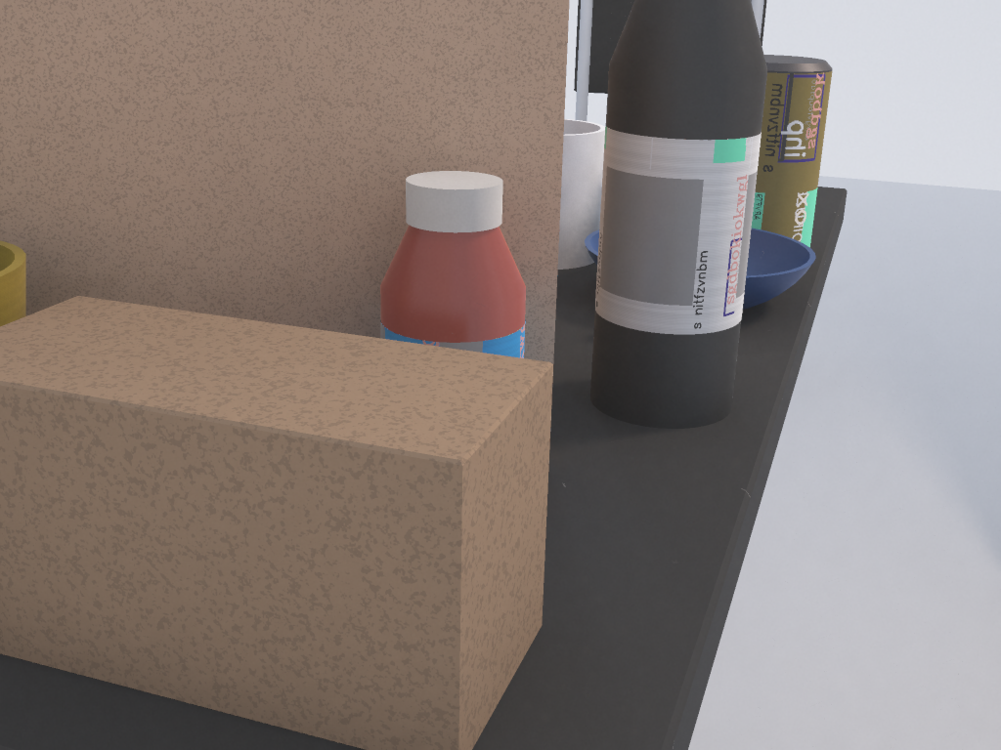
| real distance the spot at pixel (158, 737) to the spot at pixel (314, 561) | 6 cm. |
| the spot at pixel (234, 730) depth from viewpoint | 27 cm. |
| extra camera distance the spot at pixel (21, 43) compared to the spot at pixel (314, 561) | 9 cm. |
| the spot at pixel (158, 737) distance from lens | 27 cm. |
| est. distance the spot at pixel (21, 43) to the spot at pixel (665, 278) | 24 cm. |
